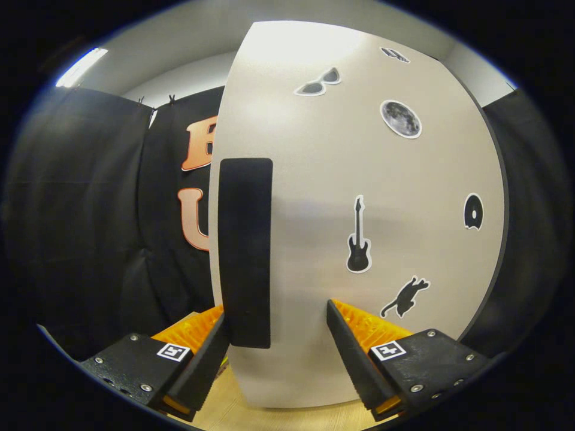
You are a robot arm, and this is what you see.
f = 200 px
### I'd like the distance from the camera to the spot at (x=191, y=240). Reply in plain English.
Relative to the camera, the spot at (x=191, y=240) sits at a depth of 85.6 cm.

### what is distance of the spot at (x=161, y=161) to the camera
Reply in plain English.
From the viewpoint of this photo, the spot at (x=161, y=161) is 88.1 cm away.

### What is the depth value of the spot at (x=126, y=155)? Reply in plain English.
The estimated depth of the spot at (x=126, y=155) from the camera is 80.0 cm.

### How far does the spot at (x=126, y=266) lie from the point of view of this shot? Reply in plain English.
The spot at (x=126, y=266) is at a depth of 78.2 cm.

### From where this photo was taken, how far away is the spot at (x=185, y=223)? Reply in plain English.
The camera is separated from the spot at (x=185, y=223) by 86.1 cm.

